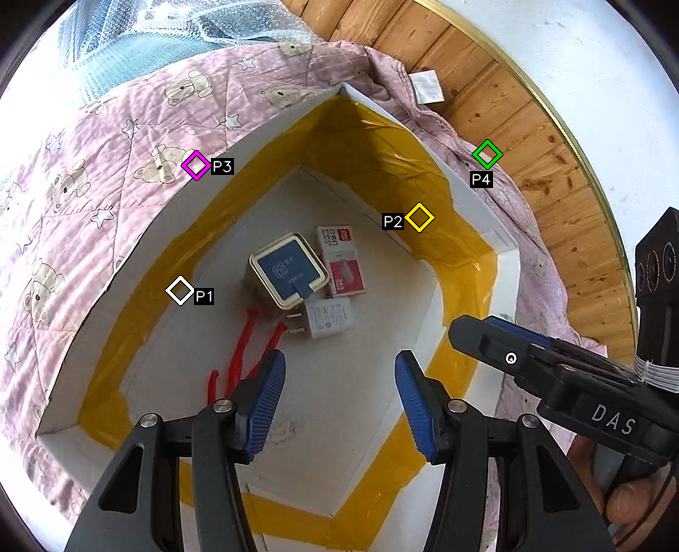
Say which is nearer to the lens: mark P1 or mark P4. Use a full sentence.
Between mark P4 and mark P1, the nearer to the camera turns out to be mark P1.
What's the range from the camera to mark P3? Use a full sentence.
The distance between the lens and mark P3 is 215 millimetres.
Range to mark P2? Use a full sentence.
The depth at mark P2 is 252 millimetres.
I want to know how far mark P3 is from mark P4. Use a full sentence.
The segment joining mark P3 and mark P4 has a length of 478 millimetres.
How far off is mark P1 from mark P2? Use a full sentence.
A string stretched from mark P2 to mark P1 would measure 232 millimetres.
